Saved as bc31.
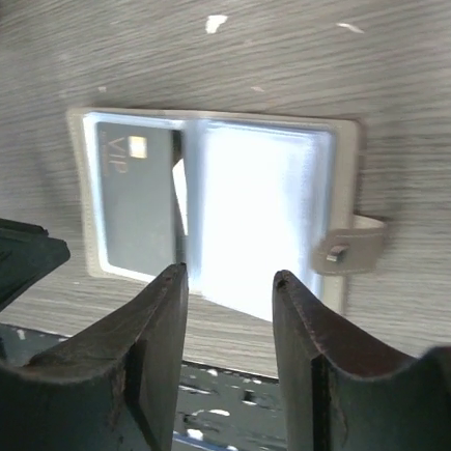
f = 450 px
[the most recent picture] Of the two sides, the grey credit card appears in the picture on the left.
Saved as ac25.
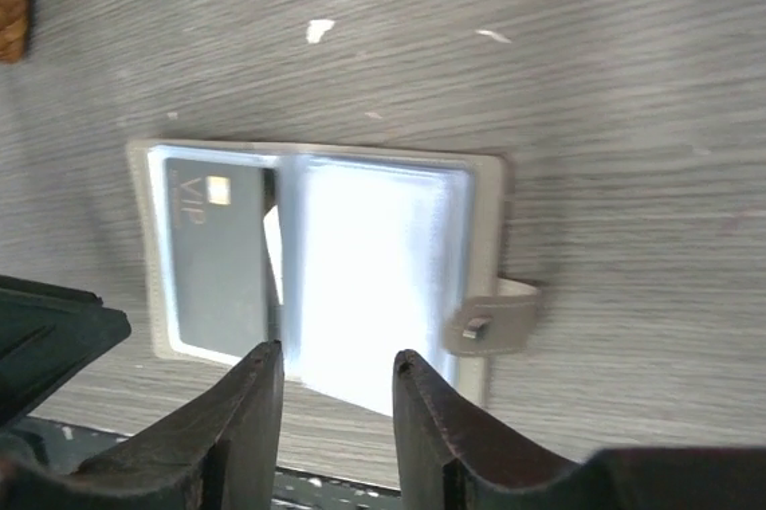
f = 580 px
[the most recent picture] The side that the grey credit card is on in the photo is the left.
